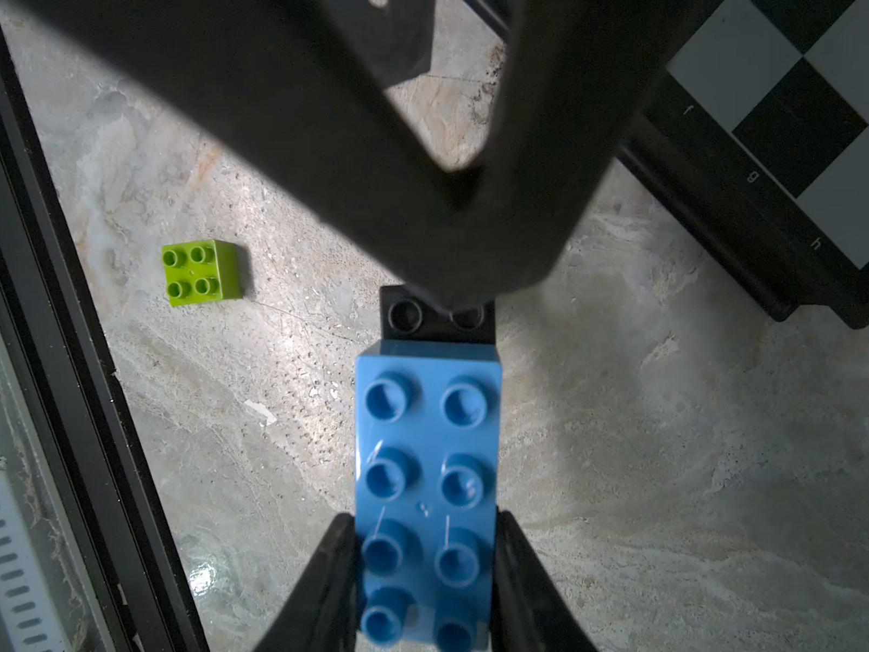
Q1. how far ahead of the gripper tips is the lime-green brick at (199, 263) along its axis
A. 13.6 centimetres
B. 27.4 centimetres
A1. A. 13.6 centimetres

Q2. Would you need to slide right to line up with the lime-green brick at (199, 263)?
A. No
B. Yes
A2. A. No

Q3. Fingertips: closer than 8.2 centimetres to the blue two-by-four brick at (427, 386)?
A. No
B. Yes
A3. B. Yes

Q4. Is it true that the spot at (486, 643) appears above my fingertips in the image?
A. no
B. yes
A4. A. no

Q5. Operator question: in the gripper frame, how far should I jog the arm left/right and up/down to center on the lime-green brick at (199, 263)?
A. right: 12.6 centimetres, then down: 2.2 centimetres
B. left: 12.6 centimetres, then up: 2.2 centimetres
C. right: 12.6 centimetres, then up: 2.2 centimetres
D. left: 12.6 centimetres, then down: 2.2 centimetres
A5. B. left: 12.6 centimetres, then up: 2.2 centimetres

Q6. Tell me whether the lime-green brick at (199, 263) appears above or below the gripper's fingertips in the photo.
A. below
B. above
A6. B. above

